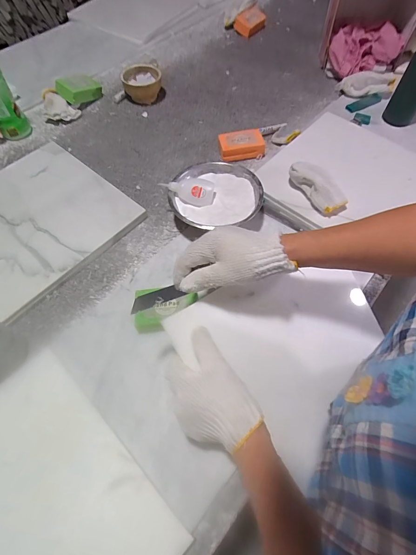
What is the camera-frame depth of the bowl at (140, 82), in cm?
74.9
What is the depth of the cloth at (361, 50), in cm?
78.9
